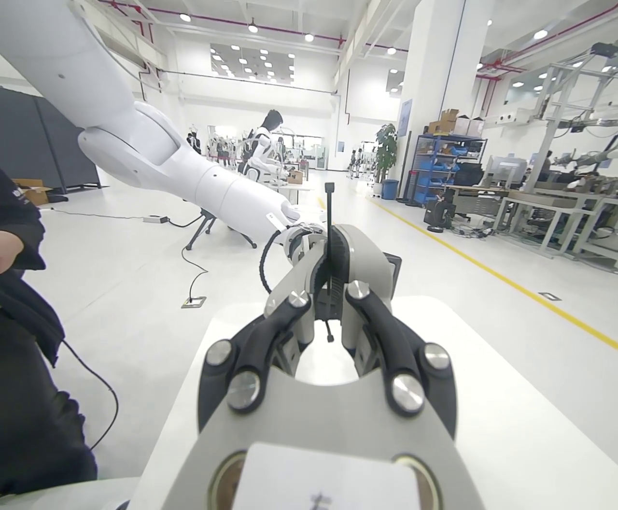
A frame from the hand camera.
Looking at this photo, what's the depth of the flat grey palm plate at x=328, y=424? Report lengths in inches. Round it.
2 inches
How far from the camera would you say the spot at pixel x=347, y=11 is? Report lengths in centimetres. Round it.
519 centimetres
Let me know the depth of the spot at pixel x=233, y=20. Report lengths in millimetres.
5370 millimetres
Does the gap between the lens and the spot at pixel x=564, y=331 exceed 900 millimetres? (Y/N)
Y
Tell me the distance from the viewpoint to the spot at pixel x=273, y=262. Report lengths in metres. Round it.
2.17 metres
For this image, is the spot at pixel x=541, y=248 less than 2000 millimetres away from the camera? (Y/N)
N
